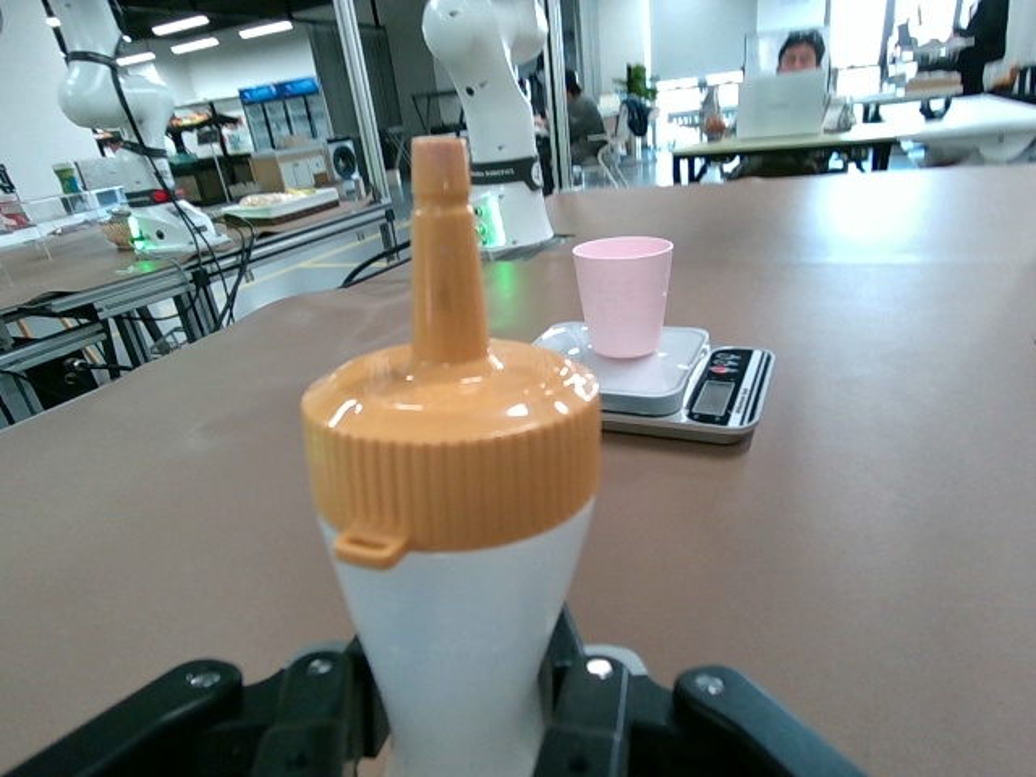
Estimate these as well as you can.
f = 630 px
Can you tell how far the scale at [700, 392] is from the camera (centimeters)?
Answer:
That's 46.7 cm.
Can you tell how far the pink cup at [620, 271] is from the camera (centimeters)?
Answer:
That's 45.4 cm.
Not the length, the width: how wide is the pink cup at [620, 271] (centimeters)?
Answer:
6.5 cm wide.
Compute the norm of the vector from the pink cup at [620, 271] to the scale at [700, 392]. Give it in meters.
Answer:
Somewhere around 0.108 m.
